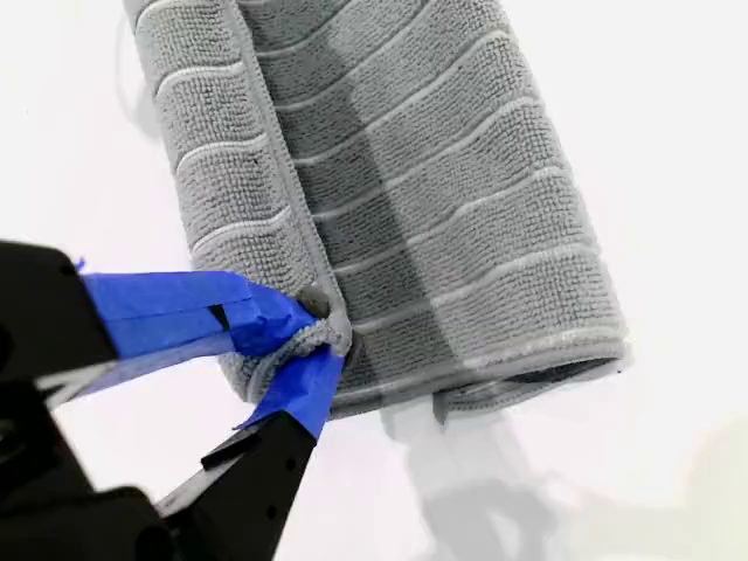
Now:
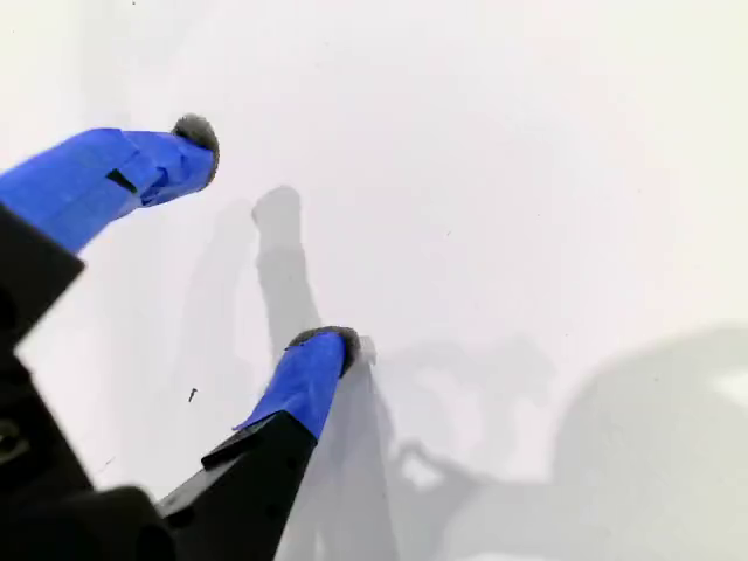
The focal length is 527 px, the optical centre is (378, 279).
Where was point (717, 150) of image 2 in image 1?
out of view
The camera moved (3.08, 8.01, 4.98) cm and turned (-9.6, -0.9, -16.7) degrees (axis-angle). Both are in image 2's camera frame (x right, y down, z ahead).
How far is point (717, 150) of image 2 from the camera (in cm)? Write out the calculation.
Same point in image 1: out of view, so can't triangulate
Depth by eye: about 11.7 cm
